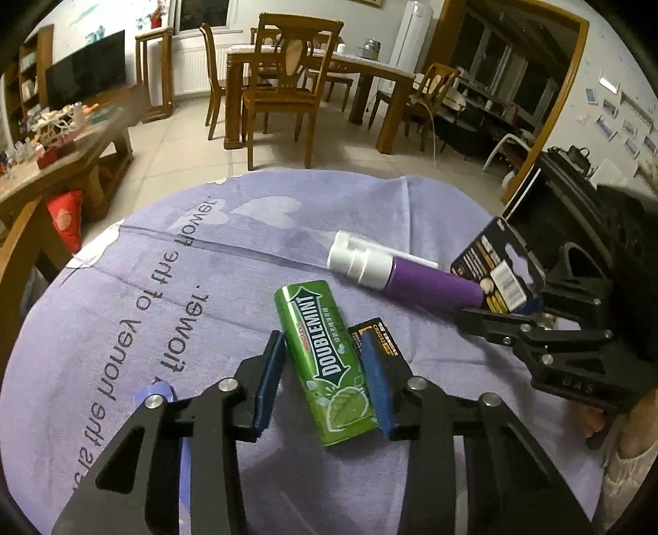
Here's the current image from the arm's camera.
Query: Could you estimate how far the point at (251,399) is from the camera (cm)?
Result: 7.1 cm
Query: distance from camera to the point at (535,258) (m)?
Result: 1.563 m
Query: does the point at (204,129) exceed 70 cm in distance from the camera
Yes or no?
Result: Yes
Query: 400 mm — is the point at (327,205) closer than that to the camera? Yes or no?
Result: Yes
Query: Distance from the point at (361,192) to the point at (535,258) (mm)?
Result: 2207 mm
